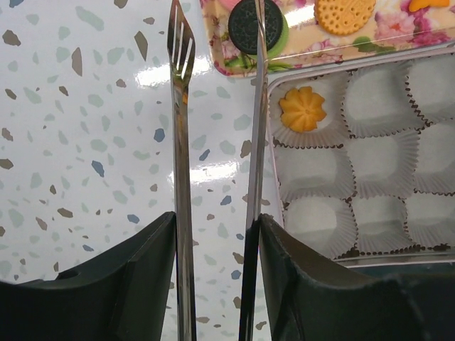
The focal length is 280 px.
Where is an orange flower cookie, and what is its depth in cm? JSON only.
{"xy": [301, 106], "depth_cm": 25.4}
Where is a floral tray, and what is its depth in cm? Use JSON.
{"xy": [394, 28], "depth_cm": 23.8}
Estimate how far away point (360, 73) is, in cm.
25.0
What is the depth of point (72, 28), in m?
0.28
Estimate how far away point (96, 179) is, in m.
0.33
